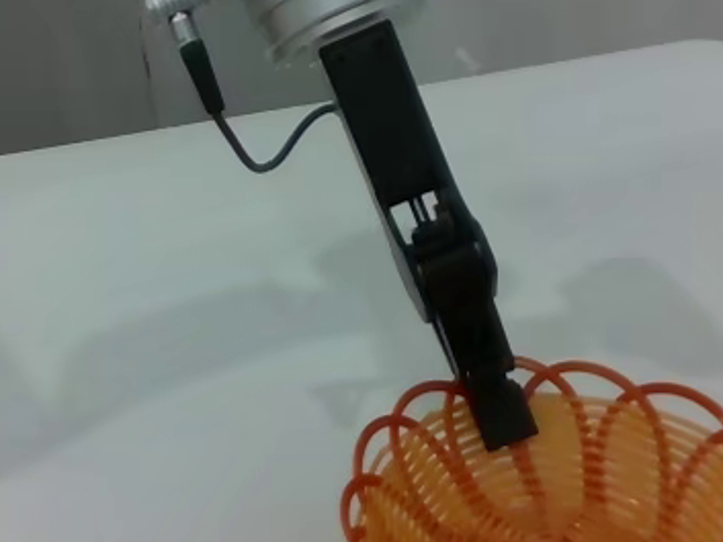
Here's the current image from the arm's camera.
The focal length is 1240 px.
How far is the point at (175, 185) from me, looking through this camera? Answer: around 68.7cm
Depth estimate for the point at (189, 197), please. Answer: around 67.2cm
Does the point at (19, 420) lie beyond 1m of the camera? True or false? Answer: false
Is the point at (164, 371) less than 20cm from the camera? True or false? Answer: false
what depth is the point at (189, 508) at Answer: around 45.9cm
